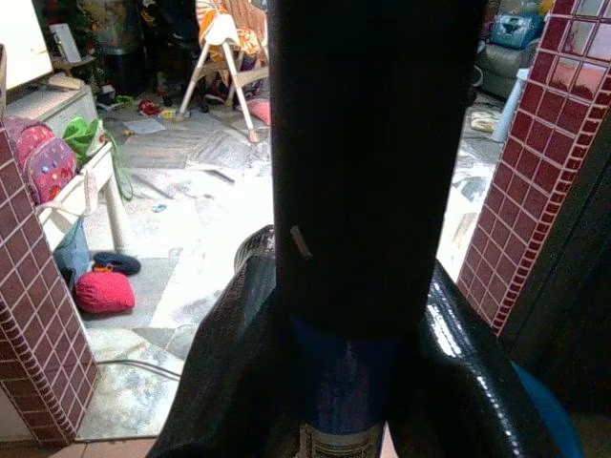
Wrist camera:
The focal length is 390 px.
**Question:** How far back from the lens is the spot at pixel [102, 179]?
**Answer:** about 109.7 centimeters

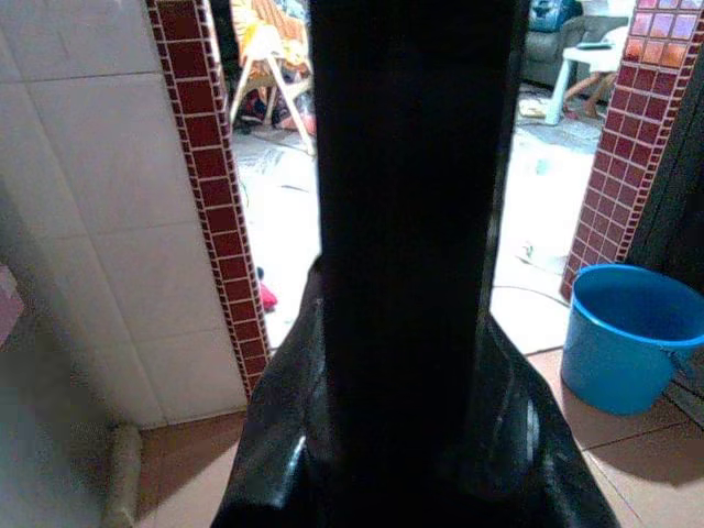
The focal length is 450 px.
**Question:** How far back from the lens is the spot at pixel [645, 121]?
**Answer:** about 95.3 centimeters

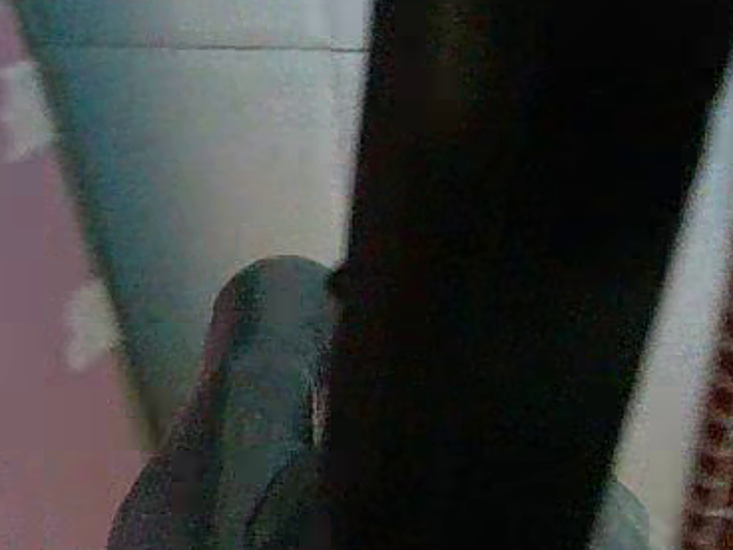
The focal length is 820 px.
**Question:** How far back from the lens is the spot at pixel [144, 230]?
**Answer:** about 47.1 centimeters

